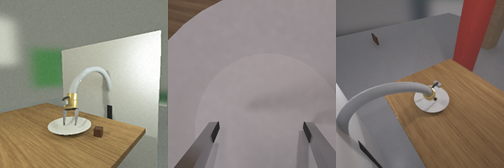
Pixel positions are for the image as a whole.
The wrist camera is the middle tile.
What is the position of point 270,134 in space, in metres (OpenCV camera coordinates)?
(0.017, 0.046, 0.130)

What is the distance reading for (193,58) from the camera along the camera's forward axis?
0.148 meters

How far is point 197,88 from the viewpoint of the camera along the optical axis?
0.151m

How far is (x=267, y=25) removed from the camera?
0.135 meters

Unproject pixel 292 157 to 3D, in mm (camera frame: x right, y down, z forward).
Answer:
(35, 64, 123)

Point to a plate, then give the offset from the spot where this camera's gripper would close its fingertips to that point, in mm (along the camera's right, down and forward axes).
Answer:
[265,84], offset (5, -34, 17)

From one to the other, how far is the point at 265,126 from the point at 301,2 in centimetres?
11.4

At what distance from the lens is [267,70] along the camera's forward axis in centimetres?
13.8

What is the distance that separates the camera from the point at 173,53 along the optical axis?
0.146 metres

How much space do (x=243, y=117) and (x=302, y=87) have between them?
0.206ft

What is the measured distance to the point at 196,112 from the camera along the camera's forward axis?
0.493 ft

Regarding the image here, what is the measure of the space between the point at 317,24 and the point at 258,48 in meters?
0.057

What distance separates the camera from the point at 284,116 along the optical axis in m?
0.129

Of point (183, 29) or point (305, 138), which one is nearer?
point (305, 138)

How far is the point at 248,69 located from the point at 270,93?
32 mm

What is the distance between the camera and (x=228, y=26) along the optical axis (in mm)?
141
